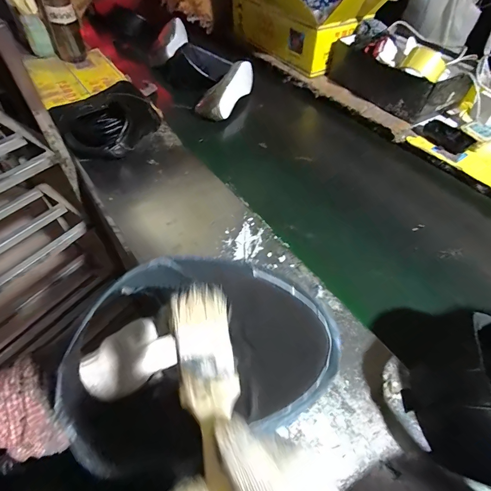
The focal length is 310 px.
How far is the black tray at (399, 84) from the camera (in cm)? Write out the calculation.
Opposite edges: (329, 60), (461, 100)
Physical size ≈ 37.8 cm
Size in pixels = √((461 - 329)² + (100 - 60)²) = 138 px
Depth = focal length × physical size / size in pixels = 310 × 37.8 / 138 = 84.9 cm
